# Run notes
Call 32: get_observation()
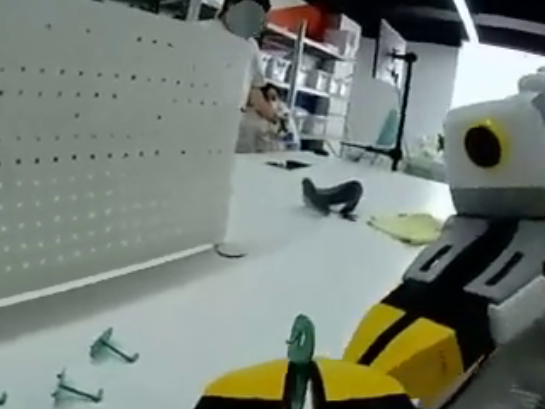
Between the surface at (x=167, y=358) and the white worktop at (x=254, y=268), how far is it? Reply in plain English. They're about 0.27 metres apart.
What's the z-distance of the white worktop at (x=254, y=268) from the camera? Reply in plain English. About 0.60 metres from the camera.
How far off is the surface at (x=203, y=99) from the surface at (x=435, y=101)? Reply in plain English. Around 5.27 metres, point to point.
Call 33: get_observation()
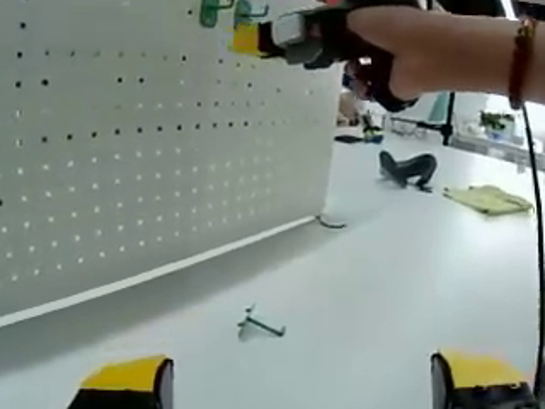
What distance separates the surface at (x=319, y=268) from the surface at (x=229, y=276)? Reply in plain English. Somewhere around 0.12 metres.
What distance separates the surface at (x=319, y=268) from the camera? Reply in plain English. 0.49 metres or so.
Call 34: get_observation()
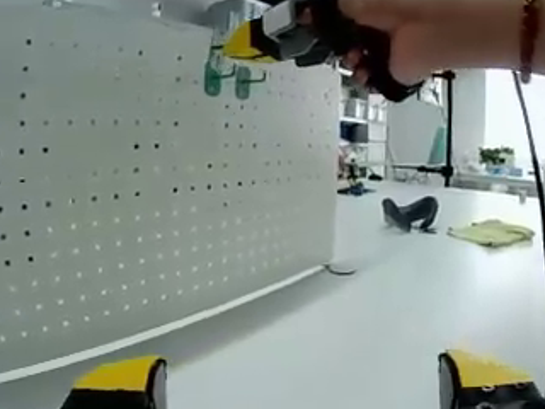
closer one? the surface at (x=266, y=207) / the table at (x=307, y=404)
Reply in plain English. The table at (x=307, y=404), it seems.
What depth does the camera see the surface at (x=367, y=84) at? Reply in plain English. It's about 0.26 metres away.
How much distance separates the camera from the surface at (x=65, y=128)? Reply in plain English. 0.31 metres or so.
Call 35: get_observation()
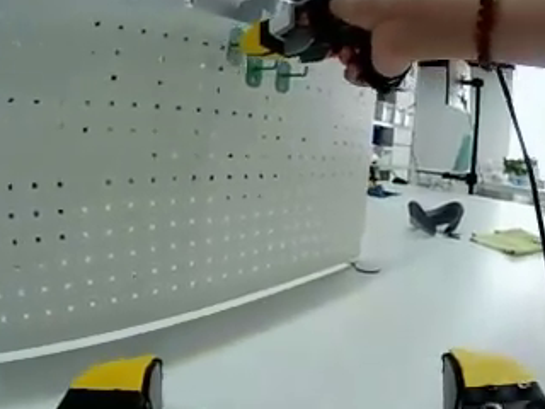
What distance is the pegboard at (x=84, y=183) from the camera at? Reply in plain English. About 0.32 metres from the camera.
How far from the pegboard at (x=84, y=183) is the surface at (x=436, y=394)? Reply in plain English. approx 0.41 metres
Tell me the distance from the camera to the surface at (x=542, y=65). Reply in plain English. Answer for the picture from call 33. The depth is 0.17 metres.
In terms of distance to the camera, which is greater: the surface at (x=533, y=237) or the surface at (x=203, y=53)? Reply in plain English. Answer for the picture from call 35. The surface at (x=533, y=237), it's more distant.
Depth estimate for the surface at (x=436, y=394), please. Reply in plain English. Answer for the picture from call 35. Somewhere near 0.30 metres.
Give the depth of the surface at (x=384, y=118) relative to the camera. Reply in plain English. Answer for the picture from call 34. Somewhere near 4.77 metres.
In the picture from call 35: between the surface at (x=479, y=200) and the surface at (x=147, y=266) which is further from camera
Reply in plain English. The more distant is the surface at (x=479, y=200).
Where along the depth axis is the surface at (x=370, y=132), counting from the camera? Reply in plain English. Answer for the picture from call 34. Approximately 4.65 metres.
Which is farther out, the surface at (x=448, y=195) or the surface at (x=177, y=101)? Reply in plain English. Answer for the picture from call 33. I'd go with the surface at (x=448, y=195).
